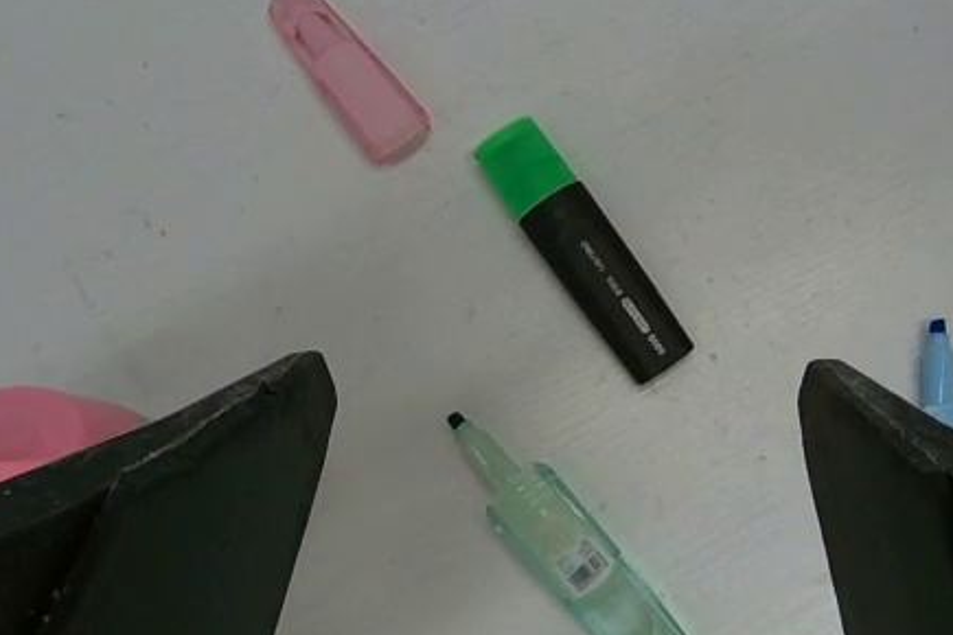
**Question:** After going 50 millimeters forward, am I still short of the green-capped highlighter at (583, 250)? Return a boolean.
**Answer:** true

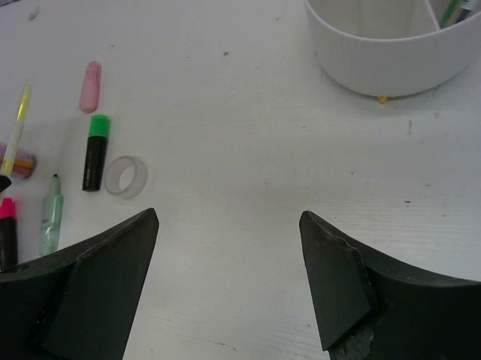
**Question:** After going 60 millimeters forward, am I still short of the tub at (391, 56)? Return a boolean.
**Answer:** true

